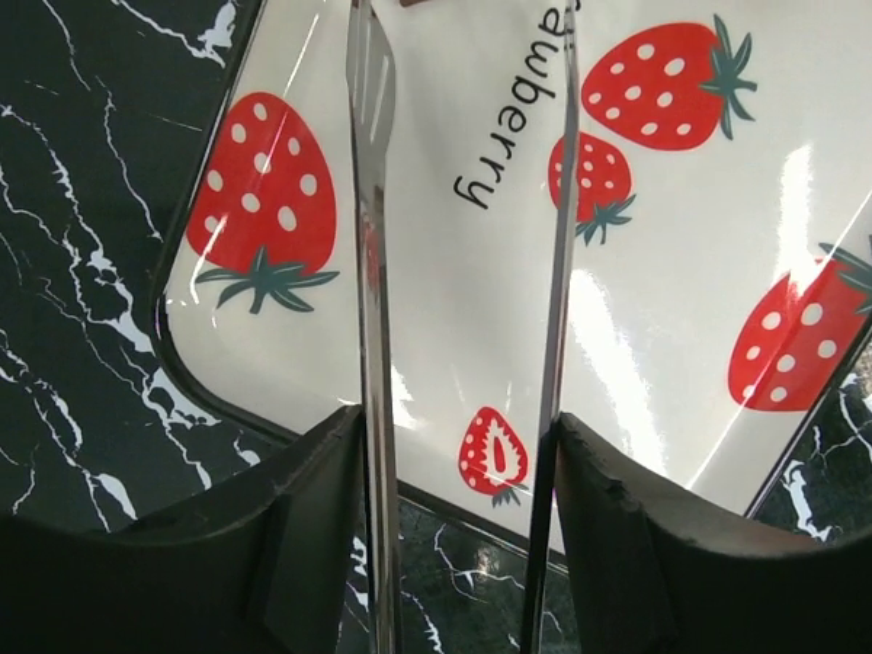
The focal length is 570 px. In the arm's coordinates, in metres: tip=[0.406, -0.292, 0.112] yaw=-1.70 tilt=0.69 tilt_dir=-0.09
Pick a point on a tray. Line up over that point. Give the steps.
Tray: pixel (753, 173)
Spot straight below the gripper: (469, 361)
Error right in the image ≈ 0.110 m
Error up in the image ≈ 0.078 m
Image right, in the arm's axes = (cos(yaw), sin(yaw)) = (cos(-1.70), sin(-1.70)) = (-0.129, -0.992)
Image up, in the arm's axes = (-sin(yaw), cos(yaw)) = (0.992, -0.129)
Move = error right * image right + error up * image up = 0.110 * (-0.129, -0.992) + 0.078 * (0.992, -0.129) = (0.063, -0.119) m
Target = tip + move = (0.406, -0.292) + (0.063, -0.119) = (0.469, -0.411) m
Distance to move = sqrt(0.063^2 + (-0.119)^2) = 0.135 m
Lined up already (within 0.02 m)? 0.135 >= 0.02, so no
